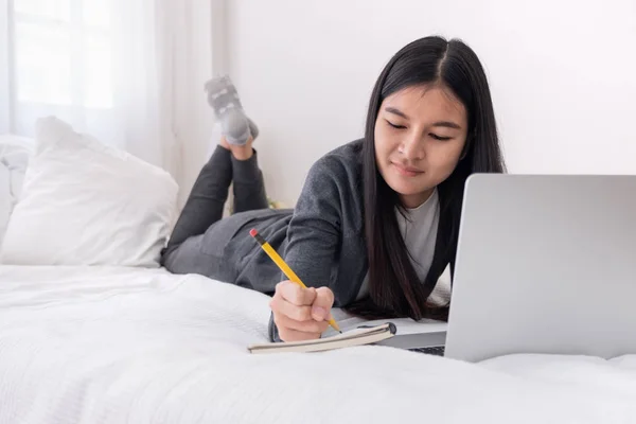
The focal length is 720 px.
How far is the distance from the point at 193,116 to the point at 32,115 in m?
0.68

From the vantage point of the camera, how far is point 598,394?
0.66m

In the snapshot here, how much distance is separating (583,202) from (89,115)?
1.98m

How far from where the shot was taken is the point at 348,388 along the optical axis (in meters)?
0.67

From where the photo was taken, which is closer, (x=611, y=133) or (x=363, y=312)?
(x=363, y=312)

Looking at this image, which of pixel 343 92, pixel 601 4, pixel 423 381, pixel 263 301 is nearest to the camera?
pixel 423 381

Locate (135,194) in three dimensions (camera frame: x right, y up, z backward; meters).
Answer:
(-0.47, 0.04, -1.86)

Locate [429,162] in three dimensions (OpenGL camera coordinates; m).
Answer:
(0.17, 0.07, -1.08)

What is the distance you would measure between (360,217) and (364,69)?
4.35 ft

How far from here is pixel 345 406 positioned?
2.08 ft

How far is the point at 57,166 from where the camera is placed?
181cm

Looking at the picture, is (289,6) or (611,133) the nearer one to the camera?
(611,133)

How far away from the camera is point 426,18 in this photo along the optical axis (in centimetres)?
219

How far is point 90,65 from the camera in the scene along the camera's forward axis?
2412mm

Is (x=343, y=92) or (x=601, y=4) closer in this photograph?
(x=601, y=4)

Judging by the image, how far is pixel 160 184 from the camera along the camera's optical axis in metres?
1.94

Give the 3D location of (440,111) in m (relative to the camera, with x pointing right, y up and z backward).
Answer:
(0.18, 0.15, -1.06)

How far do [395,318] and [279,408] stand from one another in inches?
23.4

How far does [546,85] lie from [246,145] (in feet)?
2.74

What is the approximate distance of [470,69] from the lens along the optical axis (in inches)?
43.4

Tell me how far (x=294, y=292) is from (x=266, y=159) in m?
1.95

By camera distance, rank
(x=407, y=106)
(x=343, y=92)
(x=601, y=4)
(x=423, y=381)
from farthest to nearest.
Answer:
(x=343, y=92), (x=601, y=4), (x=407, y=106), (x=423, y=381)

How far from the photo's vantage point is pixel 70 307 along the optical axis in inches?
47.1
